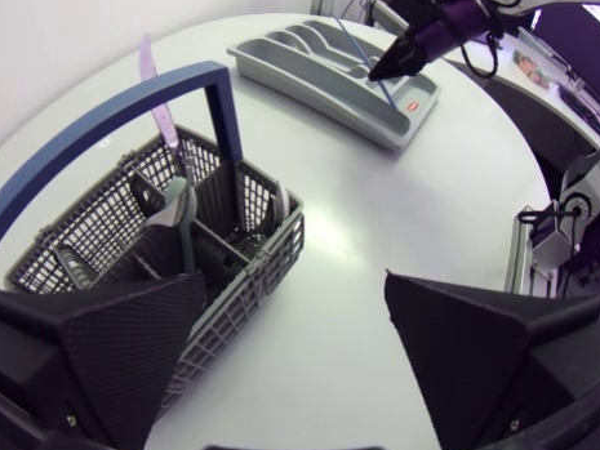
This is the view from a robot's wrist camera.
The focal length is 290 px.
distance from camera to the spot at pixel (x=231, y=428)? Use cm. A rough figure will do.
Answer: Roughly 22 cm
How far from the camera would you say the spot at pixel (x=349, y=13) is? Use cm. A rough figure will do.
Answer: Roughly 115 cm
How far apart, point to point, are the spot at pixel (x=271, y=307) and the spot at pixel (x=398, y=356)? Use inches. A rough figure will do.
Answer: Roughly 6 in
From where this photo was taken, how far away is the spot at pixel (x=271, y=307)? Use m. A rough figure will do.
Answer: Roughly 0.29 m
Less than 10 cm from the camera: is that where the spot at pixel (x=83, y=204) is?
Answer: Nope
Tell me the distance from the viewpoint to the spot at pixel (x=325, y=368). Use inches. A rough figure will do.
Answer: Roughly 10 in
